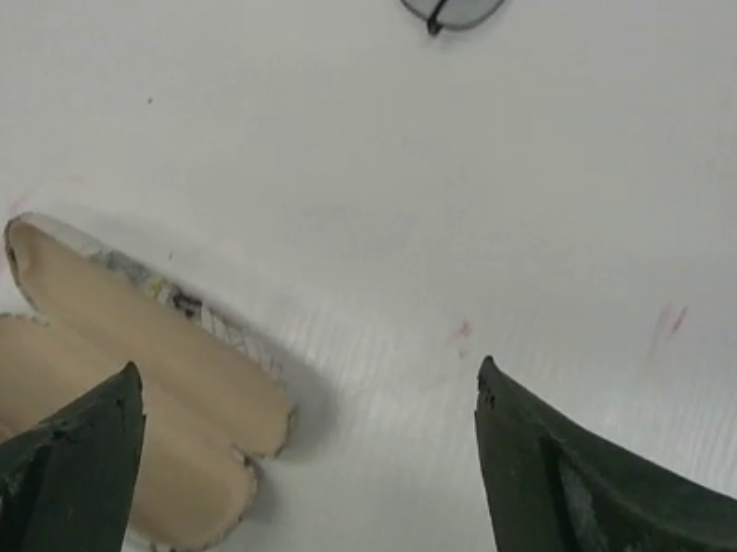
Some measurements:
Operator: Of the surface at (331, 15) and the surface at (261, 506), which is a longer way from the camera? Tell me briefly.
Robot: The surface at (331, 15), by depth.
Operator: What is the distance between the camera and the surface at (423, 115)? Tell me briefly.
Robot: About 33.7cm from the camera.
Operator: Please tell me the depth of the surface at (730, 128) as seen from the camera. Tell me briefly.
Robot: Looks like 30.9cm.
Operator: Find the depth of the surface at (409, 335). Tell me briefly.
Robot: Looks like 31.2cm.
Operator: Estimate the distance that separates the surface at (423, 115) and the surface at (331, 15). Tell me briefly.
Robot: It's about 7.4cm.
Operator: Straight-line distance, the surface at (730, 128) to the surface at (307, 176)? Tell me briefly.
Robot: Roughly 18.3cm in a straight line.
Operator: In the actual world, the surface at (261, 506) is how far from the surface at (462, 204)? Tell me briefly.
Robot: The distance is about 15.7cm.
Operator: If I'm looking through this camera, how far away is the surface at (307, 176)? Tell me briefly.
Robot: The depth is 34.1cm.
